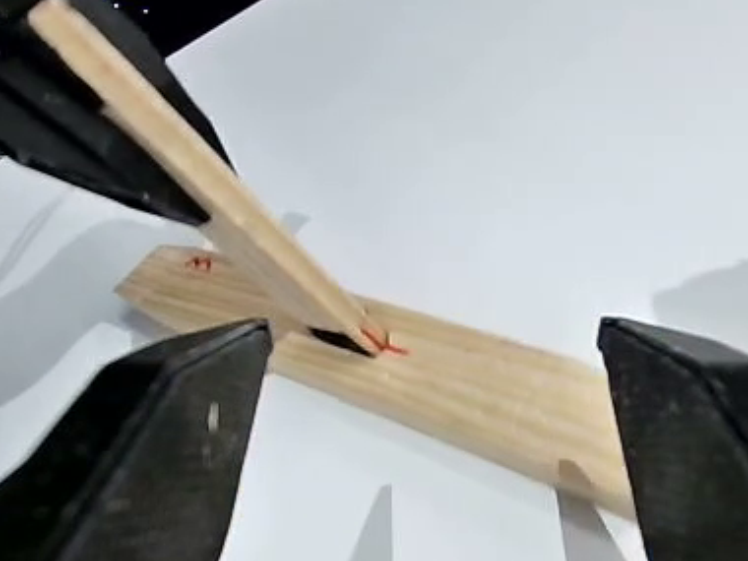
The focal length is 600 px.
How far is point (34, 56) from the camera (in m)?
0.13
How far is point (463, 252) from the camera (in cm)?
25.1
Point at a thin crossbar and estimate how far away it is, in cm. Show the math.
Pixel: (197, 174)
Edges: (34, 6), (362, 352)
Span in the image = √((362 - 34)² + (352 - 6)²) = 477 px
Actual span ≈ 12.7 cm
Depth = focal length × actual span / span in the image = 600 × 12.7 / 477 = 16.0 cm
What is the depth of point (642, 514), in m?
0.09
